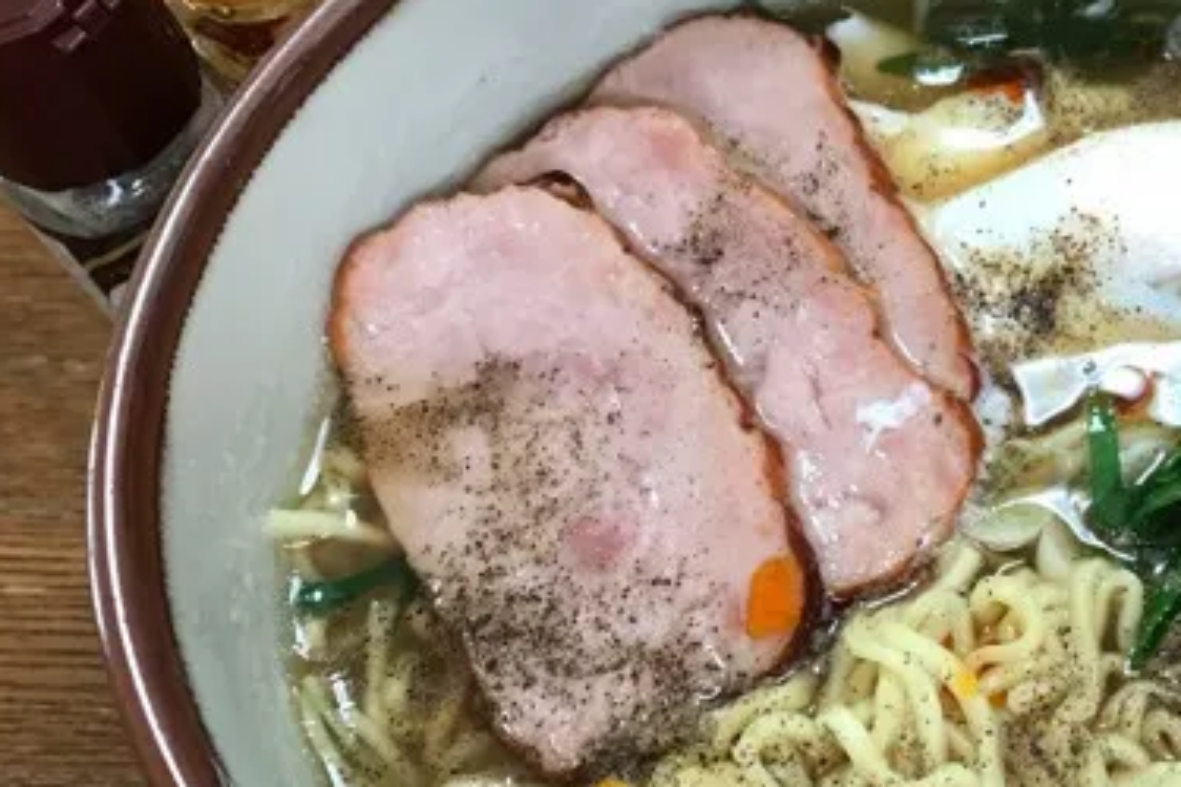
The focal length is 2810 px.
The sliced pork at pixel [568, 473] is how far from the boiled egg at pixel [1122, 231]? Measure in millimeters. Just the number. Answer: 75
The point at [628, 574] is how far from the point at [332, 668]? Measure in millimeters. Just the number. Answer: 36
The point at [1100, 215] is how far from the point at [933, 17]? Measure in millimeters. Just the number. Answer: 39
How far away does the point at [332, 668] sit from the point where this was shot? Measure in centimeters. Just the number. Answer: 31.9
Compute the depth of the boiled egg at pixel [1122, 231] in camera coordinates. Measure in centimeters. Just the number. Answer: 34.6
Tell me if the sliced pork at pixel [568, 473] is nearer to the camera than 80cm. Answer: yes
